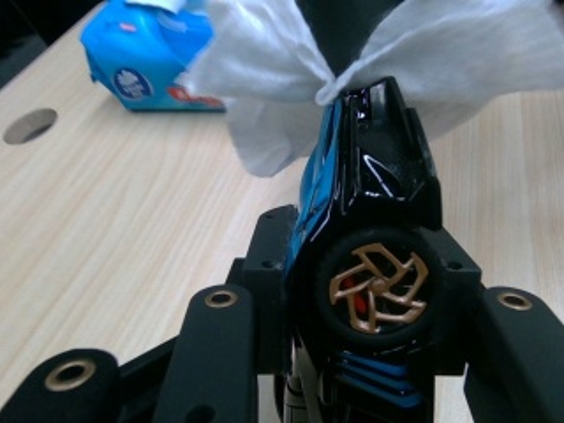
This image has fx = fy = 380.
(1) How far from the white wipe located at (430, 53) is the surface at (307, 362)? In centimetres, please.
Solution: 8.2
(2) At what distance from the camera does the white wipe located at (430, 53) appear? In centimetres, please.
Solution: 9.7
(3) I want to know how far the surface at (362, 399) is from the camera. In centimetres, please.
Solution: 7.4
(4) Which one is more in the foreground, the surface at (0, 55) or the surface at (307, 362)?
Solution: surface at (307, 362)
